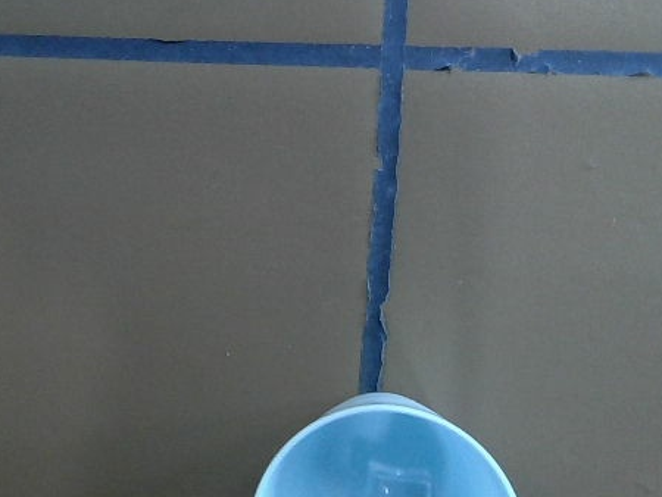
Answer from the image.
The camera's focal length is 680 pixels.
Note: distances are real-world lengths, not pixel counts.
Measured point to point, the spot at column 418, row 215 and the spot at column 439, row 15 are 3.2 in apart.
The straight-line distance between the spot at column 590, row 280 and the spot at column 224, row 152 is 6.1 in.
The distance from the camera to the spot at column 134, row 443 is 11.1 in.
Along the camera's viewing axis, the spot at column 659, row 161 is 10.7 in out.
